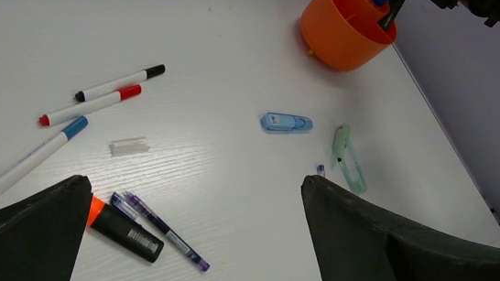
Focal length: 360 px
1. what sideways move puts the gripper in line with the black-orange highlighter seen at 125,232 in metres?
0.076 m left
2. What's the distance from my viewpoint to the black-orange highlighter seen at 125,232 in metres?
Approx. 0.349 m
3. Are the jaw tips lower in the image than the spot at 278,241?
No
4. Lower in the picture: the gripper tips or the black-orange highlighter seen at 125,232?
The black-orange highlighter seen at 125,232
